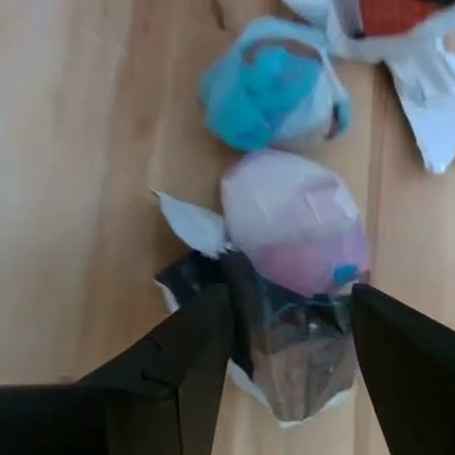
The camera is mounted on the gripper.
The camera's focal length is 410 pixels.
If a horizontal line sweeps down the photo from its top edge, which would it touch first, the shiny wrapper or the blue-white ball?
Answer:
the blue-white ball
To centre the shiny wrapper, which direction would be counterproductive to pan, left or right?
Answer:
left
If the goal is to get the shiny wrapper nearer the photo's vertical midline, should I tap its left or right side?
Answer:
right
